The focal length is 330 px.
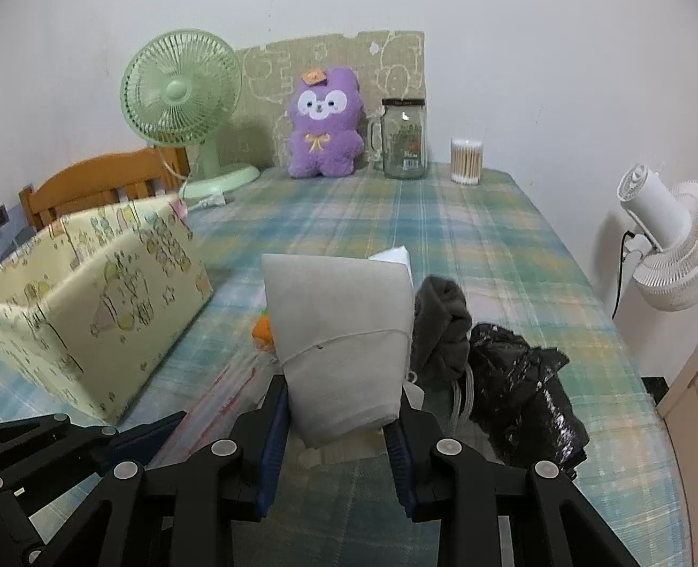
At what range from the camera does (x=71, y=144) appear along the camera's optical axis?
27.72 inches

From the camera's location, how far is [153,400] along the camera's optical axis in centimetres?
18.5

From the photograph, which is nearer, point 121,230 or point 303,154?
point 121,230

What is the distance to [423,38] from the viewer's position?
19.23 inches

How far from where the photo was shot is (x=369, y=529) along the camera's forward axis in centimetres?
12.0

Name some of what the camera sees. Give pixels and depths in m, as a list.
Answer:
- folded grey cloth (340,332): 0.110 m

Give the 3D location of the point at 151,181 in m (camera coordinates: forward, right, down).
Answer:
(0.742, -0.527, -0.284)

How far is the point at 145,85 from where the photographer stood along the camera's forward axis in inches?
15.84

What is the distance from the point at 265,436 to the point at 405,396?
4.4cm

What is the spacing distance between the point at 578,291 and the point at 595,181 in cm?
50.2

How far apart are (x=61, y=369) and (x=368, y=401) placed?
0.581 ft

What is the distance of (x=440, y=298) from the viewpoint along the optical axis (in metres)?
0.164

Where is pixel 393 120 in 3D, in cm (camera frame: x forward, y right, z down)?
(49.6, 7.5, -27.0)

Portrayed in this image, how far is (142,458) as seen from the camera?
0.111m

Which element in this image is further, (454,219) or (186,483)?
(454,219)

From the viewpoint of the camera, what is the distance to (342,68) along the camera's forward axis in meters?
0.539

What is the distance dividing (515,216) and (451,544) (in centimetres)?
43.5
